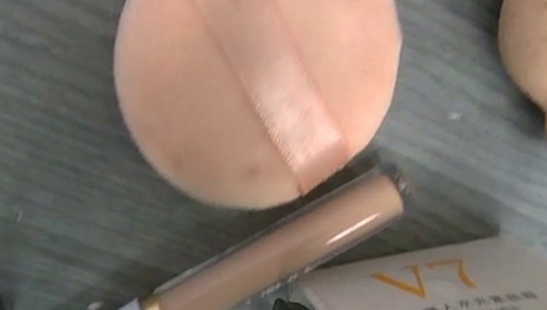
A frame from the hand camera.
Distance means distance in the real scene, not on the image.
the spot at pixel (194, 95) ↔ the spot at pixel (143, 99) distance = 1.0cm.
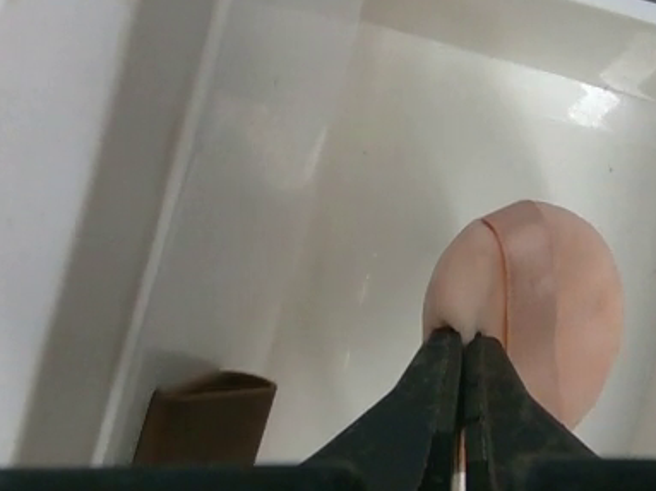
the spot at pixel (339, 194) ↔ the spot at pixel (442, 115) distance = 4.4cm.
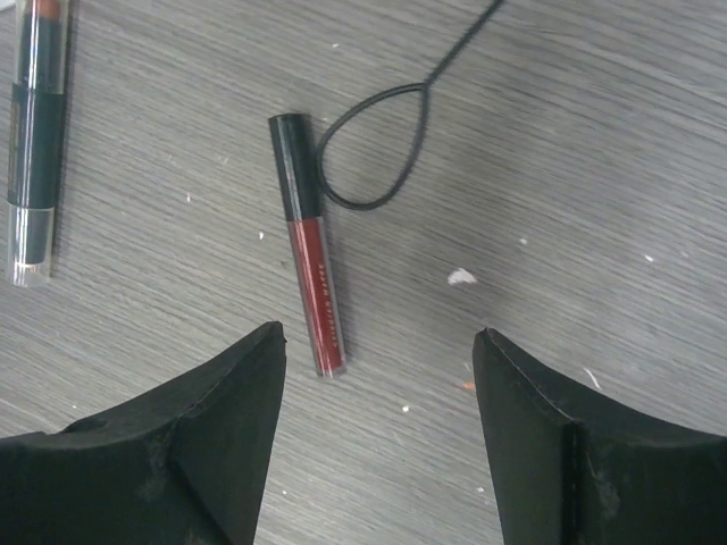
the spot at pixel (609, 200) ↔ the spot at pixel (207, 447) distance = 15.3cm.
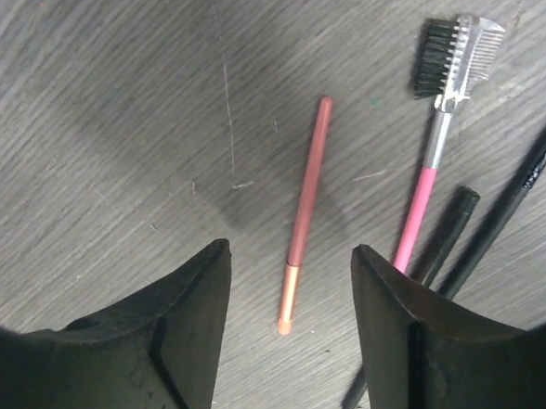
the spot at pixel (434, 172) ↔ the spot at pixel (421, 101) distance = 2.5cm.
